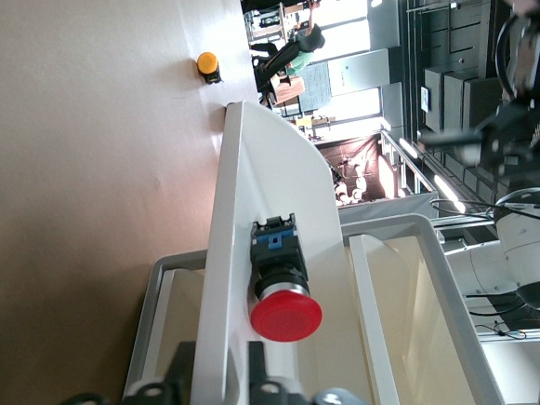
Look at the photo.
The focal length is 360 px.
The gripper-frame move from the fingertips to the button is 32 mm to the right, 21 mm up and 33 mm forward.
